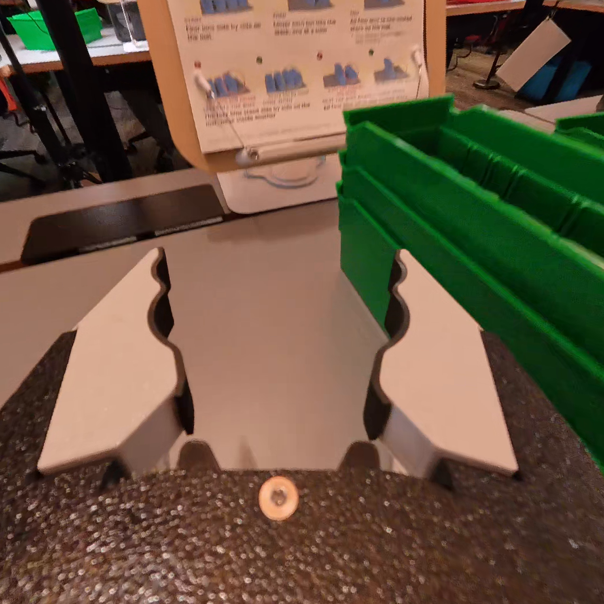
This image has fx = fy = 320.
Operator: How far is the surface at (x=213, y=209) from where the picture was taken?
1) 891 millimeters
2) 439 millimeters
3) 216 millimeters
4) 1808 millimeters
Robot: 2
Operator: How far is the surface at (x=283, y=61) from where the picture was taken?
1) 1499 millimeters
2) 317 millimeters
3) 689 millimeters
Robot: 2
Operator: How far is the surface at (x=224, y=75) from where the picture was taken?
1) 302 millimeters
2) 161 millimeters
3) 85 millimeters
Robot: 1
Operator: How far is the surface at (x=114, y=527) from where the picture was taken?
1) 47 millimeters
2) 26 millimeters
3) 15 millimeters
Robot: 1
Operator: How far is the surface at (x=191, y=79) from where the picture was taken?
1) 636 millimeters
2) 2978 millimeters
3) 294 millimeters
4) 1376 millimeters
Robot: 3
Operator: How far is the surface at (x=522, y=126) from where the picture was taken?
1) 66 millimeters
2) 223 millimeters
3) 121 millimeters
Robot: 2
